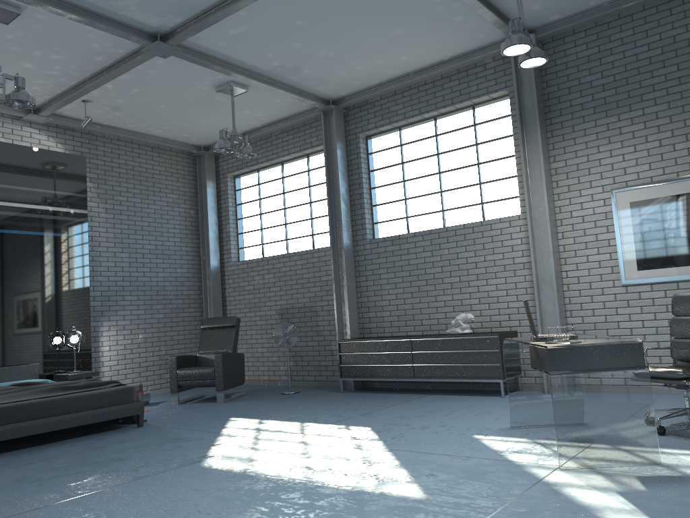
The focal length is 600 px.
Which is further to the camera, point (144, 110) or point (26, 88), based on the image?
point (144, 110)

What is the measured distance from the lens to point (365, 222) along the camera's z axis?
8.26 metres

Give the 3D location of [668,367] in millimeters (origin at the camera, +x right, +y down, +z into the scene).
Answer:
(2257, 760, 4173)

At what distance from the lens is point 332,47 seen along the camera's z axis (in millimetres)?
6742

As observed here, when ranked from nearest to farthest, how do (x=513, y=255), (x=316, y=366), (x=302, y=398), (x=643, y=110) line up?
(x=643, y=110), (x=513, y=255), (x=302, y=398), (x=316, y=366)

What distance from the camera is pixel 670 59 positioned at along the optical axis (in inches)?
235

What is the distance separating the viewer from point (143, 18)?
229 inches

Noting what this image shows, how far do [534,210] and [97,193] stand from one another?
611cm

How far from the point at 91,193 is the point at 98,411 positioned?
3.99m

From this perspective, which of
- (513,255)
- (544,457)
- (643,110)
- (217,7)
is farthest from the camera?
(513,255)

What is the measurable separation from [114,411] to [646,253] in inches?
219

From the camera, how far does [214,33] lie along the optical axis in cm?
622

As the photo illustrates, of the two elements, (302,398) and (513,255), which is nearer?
(513,255)

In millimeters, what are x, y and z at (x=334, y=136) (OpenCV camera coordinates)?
(-144, -1692, 8265)

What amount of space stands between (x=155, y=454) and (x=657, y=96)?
5796 mm

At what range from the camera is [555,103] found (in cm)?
668

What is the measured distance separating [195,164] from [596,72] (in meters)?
6.49

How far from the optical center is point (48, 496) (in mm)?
3712

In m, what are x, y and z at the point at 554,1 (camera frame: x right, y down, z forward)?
(2.12, -2.61, 6.05)

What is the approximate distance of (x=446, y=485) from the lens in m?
3.33

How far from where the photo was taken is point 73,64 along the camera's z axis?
6.71m

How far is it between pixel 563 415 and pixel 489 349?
302 centimetres

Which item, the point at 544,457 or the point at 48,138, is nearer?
the point at 544,457
